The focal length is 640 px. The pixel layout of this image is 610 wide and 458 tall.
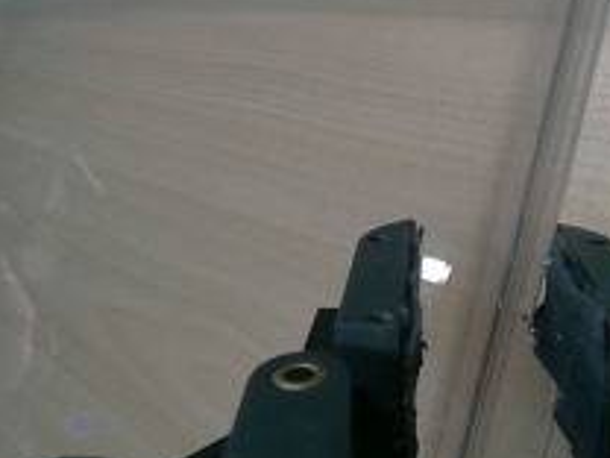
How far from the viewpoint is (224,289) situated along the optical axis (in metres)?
0.181

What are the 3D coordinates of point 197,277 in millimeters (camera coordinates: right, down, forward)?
(-29, 14, 190)

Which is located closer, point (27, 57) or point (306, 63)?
point (306, 63)

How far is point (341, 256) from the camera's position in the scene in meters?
0.155

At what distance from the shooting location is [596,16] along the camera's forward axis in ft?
0.418

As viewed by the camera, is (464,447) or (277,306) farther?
(277,306)

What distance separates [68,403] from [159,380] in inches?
1.70

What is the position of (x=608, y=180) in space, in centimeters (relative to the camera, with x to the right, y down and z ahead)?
(5.9, -1.0, 11.7)

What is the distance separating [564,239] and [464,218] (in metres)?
0.037

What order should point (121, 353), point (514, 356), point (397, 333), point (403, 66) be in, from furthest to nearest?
point (121, 353) → point (403, 66) → point (514, 356) → point (397, 333)

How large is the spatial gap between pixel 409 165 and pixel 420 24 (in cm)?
3.8

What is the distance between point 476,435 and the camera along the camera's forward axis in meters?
0.104

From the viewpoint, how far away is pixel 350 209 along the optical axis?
15.9 cm

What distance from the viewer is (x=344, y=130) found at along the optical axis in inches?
6.57

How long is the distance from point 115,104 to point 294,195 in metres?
0.101

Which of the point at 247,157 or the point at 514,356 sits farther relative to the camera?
the point at 247,157

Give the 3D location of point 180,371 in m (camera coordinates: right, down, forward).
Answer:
(-0.033, 0.039, 0.185)

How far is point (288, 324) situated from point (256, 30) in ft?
0.308

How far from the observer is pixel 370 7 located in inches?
6.79

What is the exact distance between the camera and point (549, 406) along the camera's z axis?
0.094m

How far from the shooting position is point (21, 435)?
23.3cm

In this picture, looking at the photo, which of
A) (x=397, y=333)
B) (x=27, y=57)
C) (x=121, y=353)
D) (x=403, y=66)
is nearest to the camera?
(x=397, y=333)

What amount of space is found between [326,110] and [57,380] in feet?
0.417
